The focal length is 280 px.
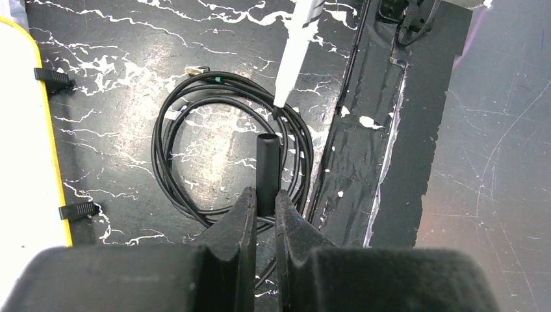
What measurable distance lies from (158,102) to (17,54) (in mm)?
139

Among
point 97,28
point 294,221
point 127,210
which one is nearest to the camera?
point 294,221

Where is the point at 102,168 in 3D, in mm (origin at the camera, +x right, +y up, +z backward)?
(-186, -10, -310)

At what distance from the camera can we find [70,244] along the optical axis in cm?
27.7

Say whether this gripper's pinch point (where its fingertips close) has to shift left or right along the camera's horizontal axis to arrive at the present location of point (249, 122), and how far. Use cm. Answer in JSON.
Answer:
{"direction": "left", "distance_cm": 2.2}

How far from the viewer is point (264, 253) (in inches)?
12.07

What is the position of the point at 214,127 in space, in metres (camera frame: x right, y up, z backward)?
(-0.064, 0.035, -0.320)

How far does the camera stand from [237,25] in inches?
13.26

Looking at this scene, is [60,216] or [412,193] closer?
[60,216]

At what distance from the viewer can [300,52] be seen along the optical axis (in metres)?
0.109

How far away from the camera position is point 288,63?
0.367 feet

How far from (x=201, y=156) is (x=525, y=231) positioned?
381 millimetres

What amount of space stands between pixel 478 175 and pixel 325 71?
8.51 inches

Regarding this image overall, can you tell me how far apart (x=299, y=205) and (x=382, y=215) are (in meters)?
0.094

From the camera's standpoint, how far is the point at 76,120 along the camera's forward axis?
31.6 cm

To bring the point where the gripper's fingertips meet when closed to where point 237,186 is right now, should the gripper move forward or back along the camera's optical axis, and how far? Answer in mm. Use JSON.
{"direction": "forward", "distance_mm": 164}

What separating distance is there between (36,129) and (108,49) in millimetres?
120

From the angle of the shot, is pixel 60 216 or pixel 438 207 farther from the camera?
pixel 438 207

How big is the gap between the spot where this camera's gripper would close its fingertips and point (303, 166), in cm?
17.4

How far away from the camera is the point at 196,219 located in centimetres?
29.6

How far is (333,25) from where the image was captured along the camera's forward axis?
0.341 metres

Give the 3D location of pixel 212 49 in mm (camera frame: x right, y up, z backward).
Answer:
(-68, 129, -332)

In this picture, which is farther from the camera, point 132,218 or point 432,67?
point 432,67

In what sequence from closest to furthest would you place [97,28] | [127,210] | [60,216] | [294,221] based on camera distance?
[294,221], [60,216], [127,210], [97,28]

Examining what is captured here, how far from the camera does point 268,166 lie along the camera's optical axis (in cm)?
13.9

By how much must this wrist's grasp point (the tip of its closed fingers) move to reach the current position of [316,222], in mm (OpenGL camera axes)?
(54, -54, -166)

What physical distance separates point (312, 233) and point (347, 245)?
0.248 meters
